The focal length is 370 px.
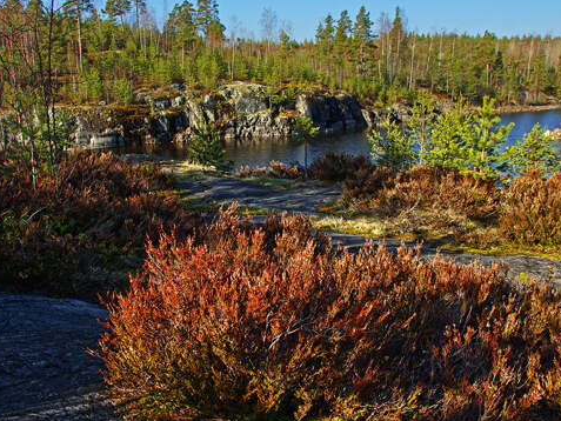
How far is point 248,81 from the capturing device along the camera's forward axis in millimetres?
63752

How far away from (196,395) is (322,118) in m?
59.5

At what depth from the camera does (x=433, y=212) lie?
26.5ft

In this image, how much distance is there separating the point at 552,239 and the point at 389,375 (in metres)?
5.52

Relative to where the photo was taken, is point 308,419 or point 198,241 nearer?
point 308,419

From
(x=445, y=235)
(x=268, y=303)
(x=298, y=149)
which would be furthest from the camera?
(x=298, y=149)

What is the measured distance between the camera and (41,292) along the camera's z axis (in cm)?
413

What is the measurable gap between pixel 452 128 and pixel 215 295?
11109 mm

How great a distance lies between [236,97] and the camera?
54.3 meters

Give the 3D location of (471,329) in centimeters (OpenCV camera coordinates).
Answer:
(124, 78, 245)

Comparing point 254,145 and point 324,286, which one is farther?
point 254,145

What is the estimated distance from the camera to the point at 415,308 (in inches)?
114

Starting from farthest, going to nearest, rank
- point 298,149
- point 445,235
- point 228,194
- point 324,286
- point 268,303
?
point 298,149, point 228,194, point 445,235, point 324,286, point 268,303

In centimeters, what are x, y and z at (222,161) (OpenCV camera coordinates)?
(-332, -281, 2151)

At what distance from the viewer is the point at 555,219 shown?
649cm

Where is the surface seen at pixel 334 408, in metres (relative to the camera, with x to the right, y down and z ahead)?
(0.31, 1.13, 2.12)

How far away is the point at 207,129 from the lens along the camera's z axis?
2068 centimetres

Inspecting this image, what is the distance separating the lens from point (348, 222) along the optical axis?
314 inches

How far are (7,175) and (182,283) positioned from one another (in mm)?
6326

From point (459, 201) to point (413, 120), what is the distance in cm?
1066

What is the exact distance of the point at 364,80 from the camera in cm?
7535

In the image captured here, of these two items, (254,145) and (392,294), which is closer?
(392,294)

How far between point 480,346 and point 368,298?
75cm
